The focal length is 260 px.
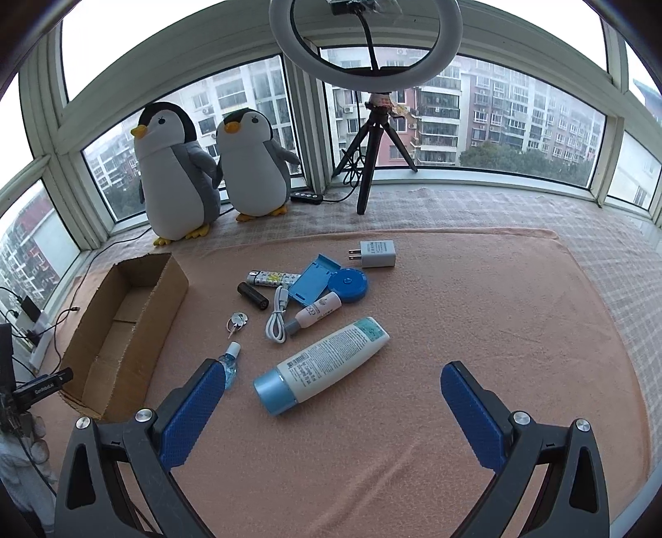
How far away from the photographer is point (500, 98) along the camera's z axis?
0.365m

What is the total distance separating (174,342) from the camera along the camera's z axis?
0.296 meters

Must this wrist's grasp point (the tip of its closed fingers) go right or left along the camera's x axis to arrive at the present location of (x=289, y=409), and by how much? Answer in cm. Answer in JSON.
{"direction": "left", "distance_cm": 4.4}

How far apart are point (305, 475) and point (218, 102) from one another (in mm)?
634

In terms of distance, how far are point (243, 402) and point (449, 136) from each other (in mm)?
623

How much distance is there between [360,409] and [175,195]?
18.82 inches

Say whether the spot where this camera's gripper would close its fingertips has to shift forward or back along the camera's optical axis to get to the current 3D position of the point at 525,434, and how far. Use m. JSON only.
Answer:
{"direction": "back", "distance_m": 0.077}

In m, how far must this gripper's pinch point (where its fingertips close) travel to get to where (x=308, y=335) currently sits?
0.162

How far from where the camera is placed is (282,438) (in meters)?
0.210

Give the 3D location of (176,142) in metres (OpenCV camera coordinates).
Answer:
(-0.292, -0.271, 0.354)

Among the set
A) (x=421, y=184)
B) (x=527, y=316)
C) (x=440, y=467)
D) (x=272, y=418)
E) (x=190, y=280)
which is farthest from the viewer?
(x=421, y=184)

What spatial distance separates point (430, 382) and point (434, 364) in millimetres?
20

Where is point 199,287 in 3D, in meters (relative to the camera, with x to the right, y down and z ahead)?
(-0.208, 0.000, 0.361)

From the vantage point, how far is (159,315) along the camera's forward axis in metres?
0.284

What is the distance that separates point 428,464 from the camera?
6.98 inches

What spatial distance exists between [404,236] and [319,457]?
328 millimetres

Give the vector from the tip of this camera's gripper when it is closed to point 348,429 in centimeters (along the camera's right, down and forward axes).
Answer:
(1.4, 9.5, 8.3)

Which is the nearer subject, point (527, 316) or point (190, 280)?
point (527, 316)

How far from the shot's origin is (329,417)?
22.2 cm

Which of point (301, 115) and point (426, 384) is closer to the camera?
point (426, 384)

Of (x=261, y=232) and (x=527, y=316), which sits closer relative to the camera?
(x=527, y=316)

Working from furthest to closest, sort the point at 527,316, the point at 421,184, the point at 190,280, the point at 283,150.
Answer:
the point at 421,184
the point at 283,150
the point at 190,280
the point at 527,316

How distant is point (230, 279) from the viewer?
0.365 meters

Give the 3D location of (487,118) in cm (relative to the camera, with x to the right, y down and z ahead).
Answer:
(35.5, -38.8, 41.0)

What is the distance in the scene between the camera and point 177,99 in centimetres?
36.4

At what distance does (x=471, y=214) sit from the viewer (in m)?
0.422

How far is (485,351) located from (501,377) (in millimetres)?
37
